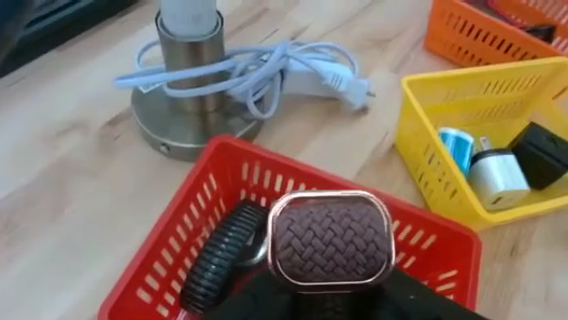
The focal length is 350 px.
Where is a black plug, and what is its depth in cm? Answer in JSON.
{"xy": [545, 151], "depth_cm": 24.7}
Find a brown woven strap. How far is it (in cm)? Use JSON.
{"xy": [329, 239], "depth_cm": 7.0}
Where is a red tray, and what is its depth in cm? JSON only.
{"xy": [160, 282], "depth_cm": 17.3}
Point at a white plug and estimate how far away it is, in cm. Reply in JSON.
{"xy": [499, 177], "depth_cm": 23.6}
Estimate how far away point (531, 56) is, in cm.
28.8
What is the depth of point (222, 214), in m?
0.218
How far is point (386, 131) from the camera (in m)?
0.286
